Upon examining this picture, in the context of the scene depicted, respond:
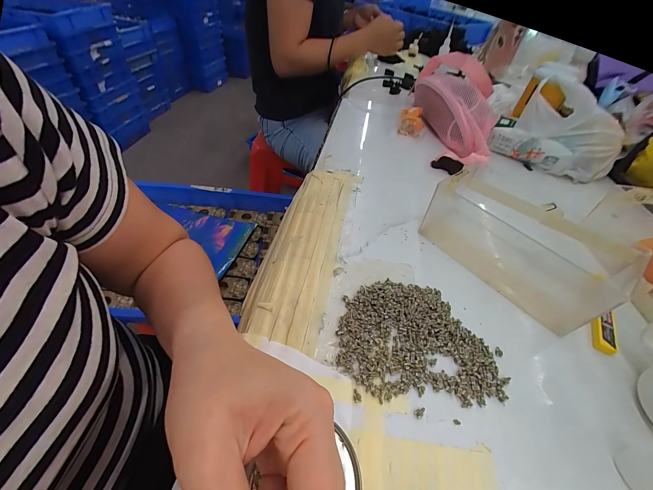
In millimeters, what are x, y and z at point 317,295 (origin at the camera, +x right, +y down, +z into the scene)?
(-9, 49, 267)

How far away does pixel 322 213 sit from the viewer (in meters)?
0.34

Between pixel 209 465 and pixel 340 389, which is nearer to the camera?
pixel 209 465

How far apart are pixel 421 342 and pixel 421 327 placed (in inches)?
0.50

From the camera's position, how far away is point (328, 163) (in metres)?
0.44

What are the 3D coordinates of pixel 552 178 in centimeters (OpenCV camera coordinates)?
(38.8, -11.4, 47.9)

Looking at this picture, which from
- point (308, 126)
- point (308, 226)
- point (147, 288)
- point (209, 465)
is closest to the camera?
point (209, 465)

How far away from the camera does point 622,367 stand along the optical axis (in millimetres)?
248

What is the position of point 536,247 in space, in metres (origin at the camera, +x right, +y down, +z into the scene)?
(0.248, 0.003, 0.330)

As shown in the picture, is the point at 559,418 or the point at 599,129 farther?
the point at 599,129

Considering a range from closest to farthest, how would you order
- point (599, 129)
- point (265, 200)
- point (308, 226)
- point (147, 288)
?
1. point (147, 288)
2. point (308, 226)
3. point (599, 129)
4. point (265, 200)

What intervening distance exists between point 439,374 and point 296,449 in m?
0.15

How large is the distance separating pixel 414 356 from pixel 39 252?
0.857ft

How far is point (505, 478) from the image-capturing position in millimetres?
187

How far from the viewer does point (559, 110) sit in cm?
47.7

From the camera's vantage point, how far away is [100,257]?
0.26m

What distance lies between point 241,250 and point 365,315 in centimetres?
45.8

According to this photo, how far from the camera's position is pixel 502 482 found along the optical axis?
7.30 inches

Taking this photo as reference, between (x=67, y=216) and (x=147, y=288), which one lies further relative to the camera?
(x=147, y=288)

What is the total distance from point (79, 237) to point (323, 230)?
0.702ft

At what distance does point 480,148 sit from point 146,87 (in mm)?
2239

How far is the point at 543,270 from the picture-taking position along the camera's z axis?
0.32 metres

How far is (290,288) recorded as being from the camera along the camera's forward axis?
0.27 m
